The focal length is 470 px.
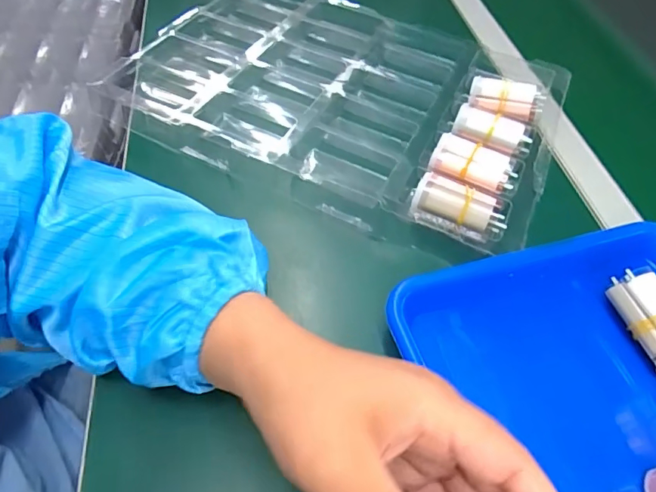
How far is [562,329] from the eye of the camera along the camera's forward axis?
341mm

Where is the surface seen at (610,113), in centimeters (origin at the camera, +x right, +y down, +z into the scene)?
(124.4, -58.4, 205.7)

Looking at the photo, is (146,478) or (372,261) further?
(372,261)

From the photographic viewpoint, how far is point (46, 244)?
26.7 cm

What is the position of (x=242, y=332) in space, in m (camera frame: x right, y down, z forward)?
(-0.042, 0.042, 0.236)

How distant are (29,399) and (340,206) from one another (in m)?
0.303

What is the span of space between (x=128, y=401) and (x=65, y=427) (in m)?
0.147

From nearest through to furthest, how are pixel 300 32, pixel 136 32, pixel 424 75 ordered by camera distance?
pixel 424 75 < pixel 300 32 < pixel 136 32

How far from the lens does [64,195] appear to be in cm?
29.3

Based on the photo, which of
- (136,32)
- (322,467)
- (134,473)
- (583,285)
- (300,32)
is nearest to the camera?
(322,467)

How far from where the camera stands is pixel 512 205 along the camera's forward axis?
1.269 ft

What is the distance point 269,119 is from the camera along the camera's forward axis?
464 millimetres

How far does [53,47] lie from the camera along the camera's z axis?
66.5 cm

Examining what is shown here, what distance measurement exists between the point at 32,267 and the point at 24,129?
9.5 cm

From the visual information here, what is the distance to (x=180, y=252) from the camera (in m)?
0.262

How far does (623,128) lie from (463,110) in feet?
6.451

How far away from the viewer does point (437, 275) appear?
1.088 feet

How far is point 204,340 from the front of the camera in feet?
0.796

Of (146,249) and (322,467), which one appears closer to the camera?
(322,467)

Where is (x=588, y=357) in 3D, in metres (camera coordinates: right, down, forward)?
(0.182, 0.077, 0.336)

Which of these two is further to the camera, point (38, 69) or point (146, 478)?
point (38, 69)

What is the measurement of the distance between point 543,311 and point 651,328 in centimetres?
6.6

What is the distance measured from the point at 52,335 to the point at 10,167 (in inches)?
3.85
